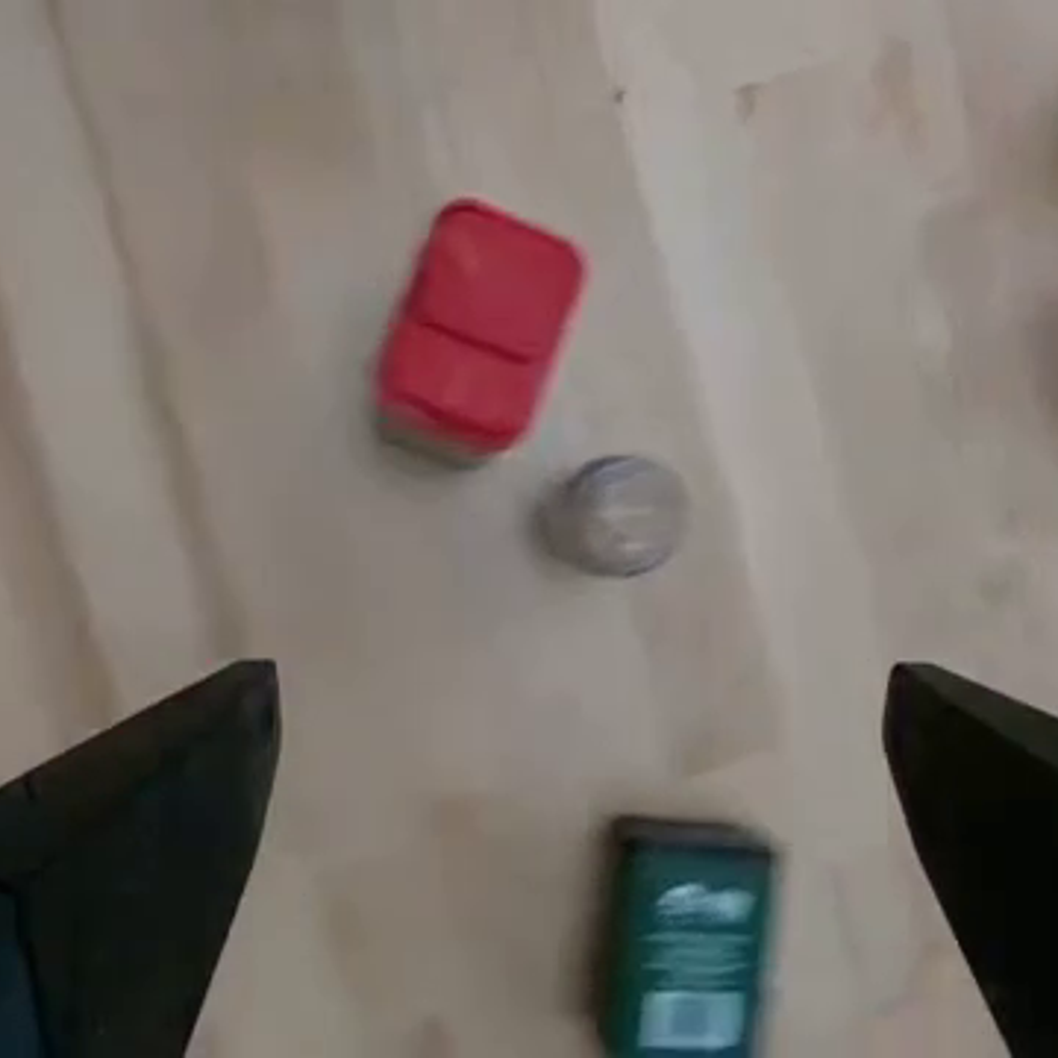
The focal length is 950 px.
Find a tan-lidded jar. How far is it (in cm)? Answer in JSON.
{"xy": [612, 515], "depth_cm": 29.7}
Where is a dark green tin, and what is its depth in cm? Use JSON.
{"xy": [677, 941], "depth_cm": 32.5}
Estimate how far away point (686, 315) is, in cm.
36.0
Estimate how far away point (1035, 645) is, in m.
0.379
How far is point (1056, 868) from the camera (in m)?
0.078
